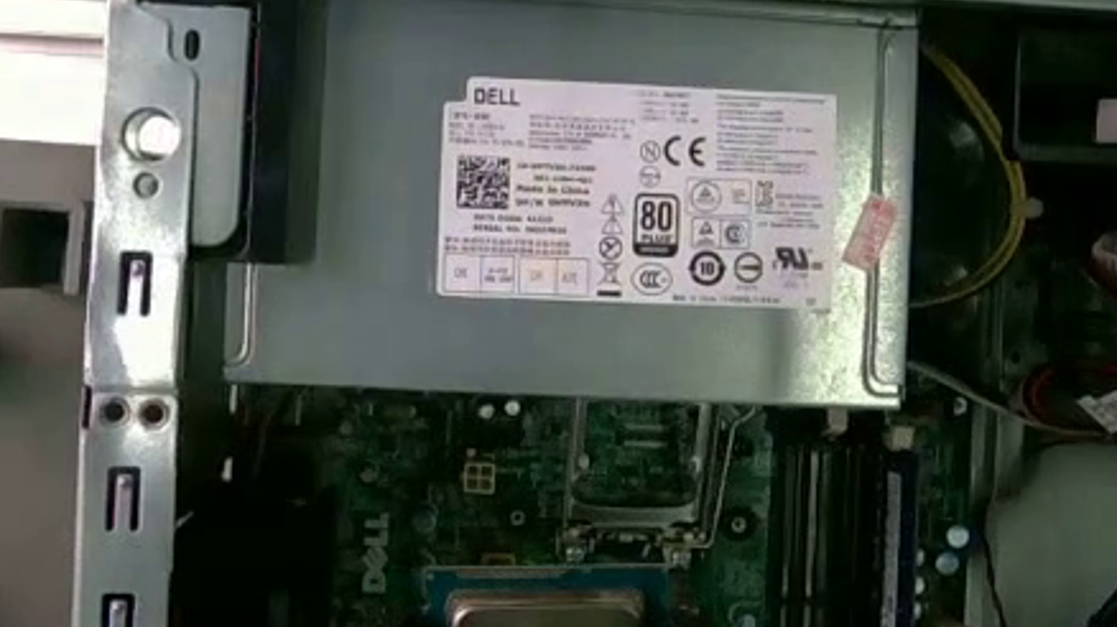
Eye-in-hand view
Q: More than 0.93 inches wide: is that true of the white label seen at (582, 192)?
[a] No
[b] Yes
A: [b]
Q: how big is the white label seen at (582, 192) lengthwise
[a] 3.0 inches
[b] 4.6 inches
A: [a]
